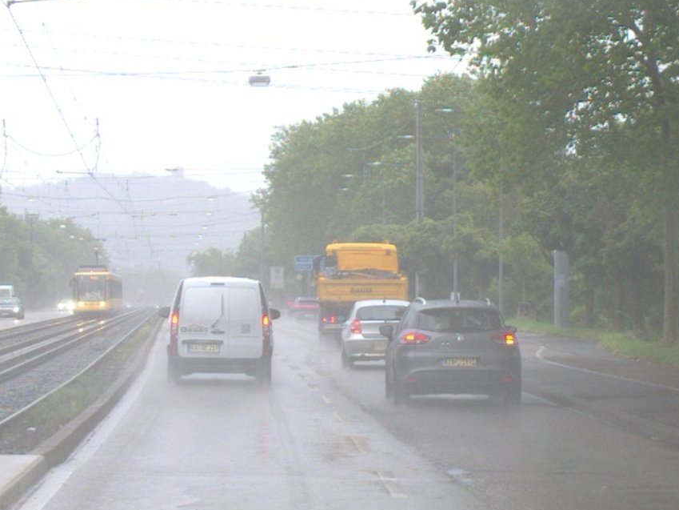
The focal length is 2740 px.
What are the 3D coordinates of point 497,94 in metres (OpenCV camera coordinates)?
(3.23, -3.28, 56.37)

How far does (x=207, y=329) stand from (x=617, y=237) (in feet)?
115

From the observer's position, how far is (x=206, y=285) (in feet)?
146

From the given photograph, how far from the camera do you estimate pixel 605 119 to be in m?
55.5

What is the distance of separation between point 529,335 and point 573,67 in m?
17.0

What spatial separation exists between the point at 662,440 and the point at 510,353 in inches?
295

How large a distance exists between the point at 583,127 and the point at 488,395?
18097 millimetres

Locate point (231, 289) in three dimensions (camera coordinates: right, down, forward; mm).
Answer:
(-1748, 556, 44415)

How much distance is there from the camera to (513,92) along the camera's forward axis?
53.1 metres

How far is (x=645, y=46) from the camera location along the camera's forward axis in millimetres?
46331

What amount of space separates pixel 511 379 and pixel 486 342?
1.94 feet

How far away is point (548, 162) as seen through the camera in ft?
173

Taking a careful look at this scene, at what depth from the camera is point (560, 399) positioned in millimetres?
40551

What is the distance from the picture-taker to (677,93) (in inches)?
2113

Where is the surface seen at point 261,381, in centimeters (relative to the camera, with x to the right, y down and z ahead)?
(-128, 204, 4436)

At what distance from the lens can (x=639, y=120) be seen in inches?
2324

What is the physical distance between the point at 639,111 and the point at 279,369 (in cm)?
1486

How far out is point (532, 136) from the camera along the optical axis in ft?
175
